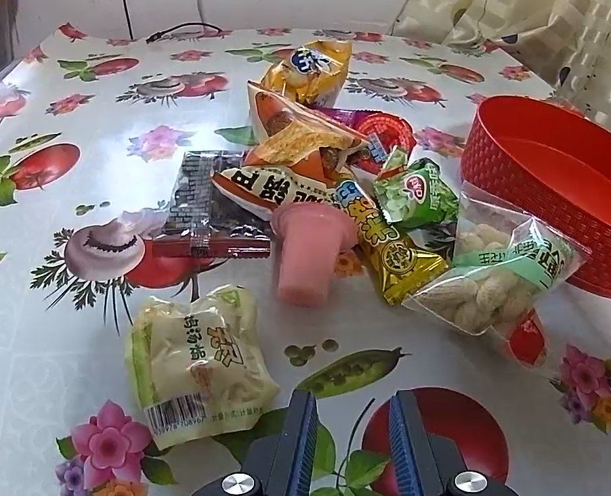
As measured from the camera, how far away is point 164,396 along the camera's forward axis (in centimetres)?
15.3

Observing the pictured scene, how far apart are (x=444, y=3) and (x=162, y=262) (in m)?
0.672

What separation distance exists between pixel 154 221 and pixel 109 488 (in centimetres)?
16.2

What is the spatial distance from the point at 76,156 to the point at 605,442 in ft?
1.368

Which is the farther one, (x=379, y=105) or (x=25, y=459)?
(x=379, y=105)

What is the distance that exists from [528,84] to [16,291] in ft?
2.195

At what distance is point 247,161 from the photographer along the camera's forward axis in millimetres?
219

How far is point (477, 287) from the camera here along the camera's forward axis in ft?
0.570

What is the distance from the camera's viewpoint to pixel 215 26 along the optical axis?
0.654 metres

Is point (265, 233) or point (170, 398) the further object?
point (265, 233)

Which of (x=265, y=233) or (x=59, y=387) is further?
(x=265, y=233)

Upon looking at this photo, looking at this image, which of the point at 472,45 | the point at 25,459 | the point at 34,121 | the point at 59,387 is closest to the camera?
the point at 25,459

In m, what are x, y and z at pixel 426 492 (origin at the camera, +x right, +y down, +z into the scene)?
(0.023, 0.047, 0.068)

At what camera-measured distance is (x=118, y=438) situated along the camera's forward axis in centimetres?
15.3

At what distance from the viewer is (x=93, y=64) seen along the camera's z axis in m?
0.484

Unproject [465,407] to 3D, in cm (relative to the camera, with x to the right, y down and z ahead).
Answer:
(7.4, 7.4, 17.4)

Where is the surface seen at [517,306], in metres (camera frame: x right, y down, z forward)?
(0.094, 0.024, 0.166)

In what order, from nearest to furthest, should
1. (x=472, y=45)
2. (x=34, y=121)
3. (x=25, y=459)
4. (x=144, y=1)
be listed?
(x=25, y=459) → (x=34, y=121) → (x=144, y=1) → (x=472, y=45)

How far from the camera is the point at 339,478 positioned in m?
0.148

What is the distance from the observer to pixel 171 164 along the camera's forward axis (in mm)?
300

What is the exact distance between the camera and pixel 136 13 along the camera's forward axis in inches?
23.92

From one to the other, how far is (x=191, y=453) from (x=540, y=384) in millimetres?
175

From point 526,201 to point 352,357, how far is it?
15.2 cm
